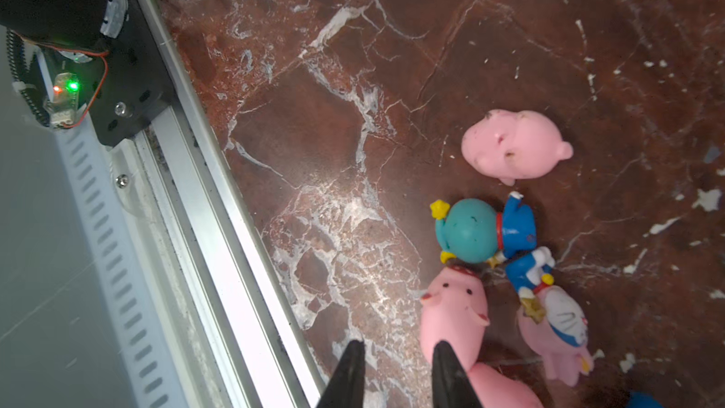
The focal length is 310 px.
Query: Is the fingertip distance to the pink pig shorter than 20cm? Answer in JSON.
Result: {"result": true}
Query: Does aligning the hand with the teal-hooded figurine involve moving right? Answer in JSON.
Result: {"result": true}
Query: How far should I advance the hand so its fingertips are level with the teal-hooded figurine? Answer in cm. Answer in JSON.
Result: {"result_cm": 5.9}
